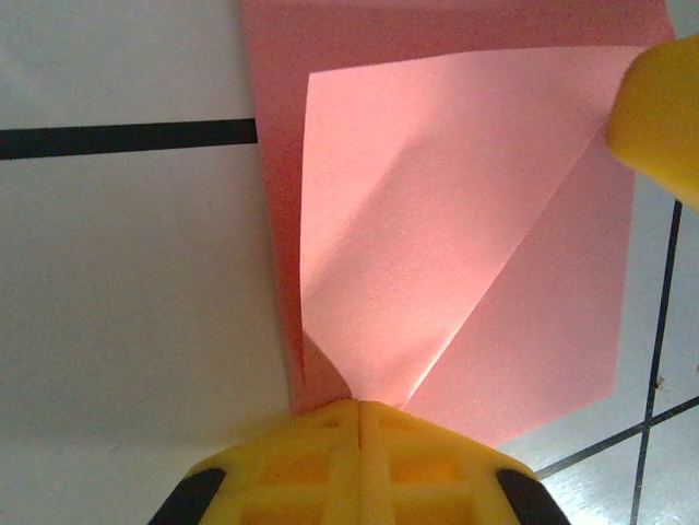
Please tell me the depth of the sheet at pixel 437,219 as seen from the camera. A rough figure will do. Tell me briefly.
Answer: 4in.
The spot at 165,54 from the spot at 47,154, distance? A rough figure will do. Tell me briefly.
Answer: 1in or so.
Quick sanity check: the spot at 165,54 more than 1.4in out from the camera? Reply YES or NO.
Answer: YES
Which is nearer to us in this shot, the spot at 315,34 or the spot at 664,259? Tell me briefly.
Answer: Going with the spot at 315,34.
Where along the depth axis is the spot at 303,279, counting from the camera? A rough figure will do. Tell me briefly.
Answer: About 3in from the camera.
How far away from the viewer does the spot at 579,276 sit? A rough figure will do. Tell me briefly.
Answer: 4in, roughly.
